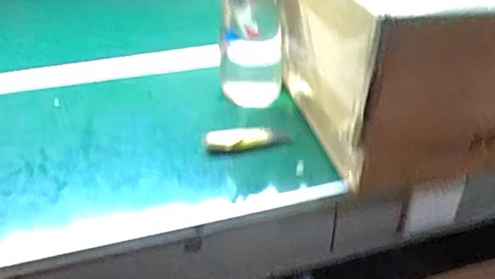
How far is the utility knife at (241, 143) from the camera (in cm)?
63.0
